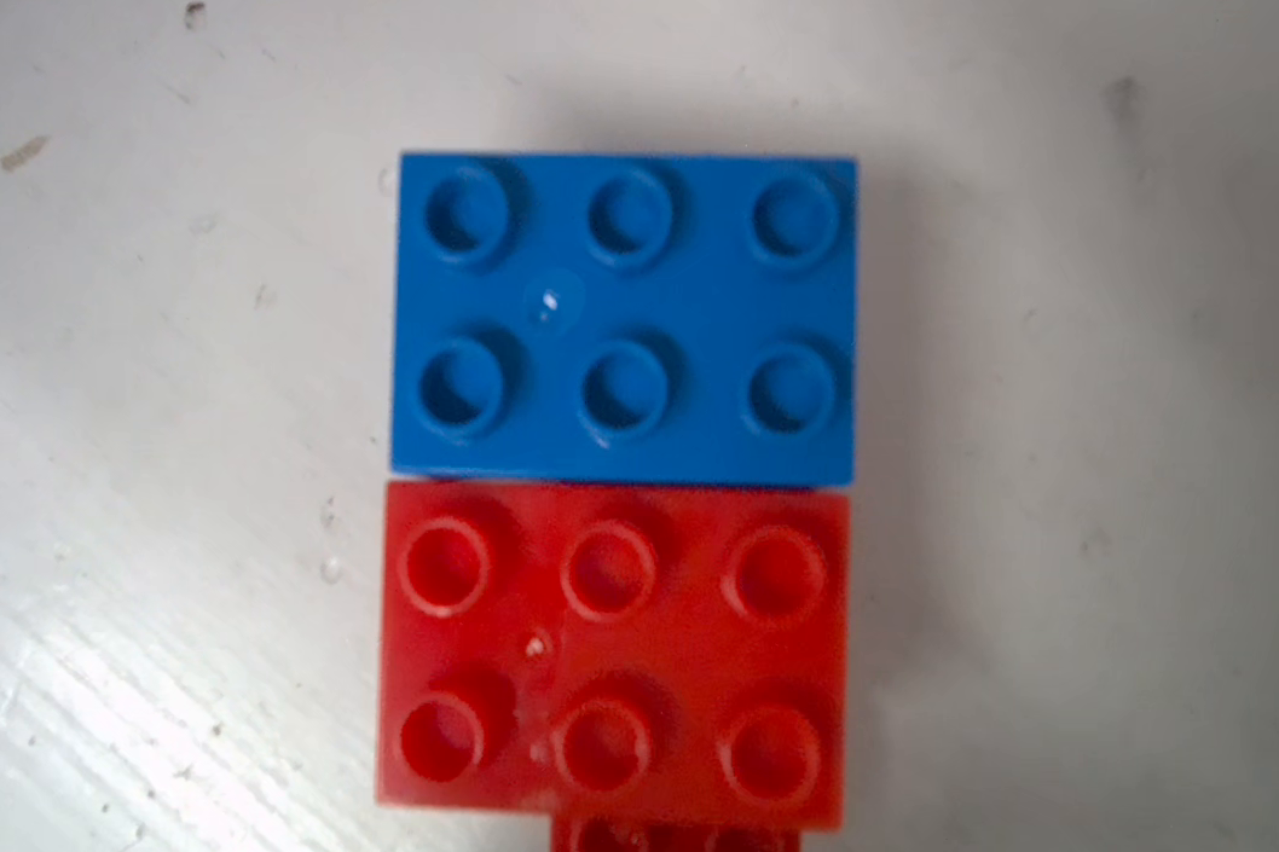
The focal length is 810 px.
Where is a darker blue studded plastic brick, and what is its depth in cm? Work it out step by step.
Location: (623, 312)
Edges: (397, 314), (854, 324)
Size in the image = √((854 − 397)² + (324 − 314)²) = 457 px
Physical size ≈ 4.9 cm
Depth = focal length × physical size ÷ size in the image = 810 × 4.9 ÷ 457 = 8.7 cm
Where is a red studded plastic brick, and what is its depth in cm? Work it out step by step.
Location: (614, 630)
Edges: (382, 645), (844, 662)
Size in the image = √((844 − 382)² + (662 − 645)²) = 462 px
Physical size ≈ 5.0 cm
Depth = focal length × physical size ÷ size in the image = 810 × 5.0 ÷ 462 = 8.8 cm
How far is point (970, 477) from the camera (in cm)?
11.0
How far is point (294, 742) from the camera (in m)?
0.12
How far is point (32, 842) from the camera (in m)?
0.12
